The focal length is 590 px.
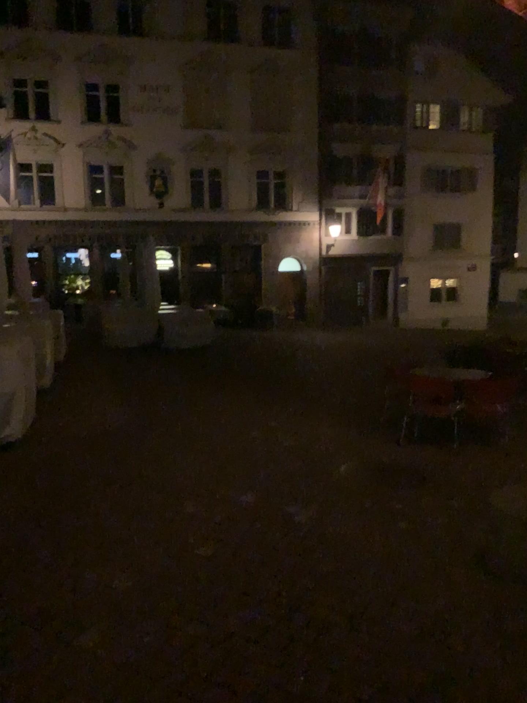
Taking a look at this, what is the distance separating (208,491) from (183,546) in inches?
36.2

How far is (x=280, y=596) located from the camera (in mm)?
2930

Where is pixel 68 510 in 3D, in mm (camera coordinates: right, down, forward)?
(-1272, 1096, 3848)

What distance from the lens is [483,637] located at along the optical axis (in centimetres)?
267

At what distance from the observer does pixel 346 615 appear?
2785mm

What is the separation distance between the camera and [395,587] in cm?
307

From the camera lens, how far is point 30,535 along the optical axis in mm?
3465

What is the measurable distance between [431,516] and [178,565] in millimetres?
1850

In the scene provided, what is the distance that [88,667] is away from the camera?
232 cm

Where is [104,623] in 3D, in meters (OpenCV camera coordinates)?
(-0.70, 1.24, 2.61)

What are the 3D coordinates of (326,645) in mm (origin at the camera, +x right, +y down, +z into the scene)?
(278, 1306, 2539)

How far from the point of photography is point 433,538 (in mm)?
3717

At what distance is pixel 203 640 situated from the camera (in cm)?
253

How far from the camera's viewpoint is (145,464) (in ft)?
15.9
